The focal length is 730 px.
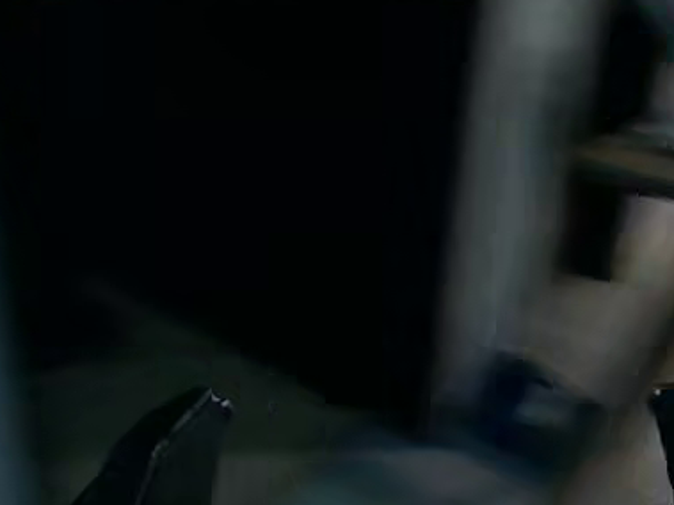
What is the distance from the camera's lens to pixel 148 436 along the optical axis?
0.278 feet

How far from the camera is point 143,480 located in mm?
78

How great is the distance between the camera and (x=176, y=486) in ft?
0.273

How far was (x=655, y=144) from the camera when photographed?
2.531 feet

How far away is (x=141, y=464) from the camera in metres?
0.080

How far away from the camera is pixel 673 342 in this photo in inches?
30.46
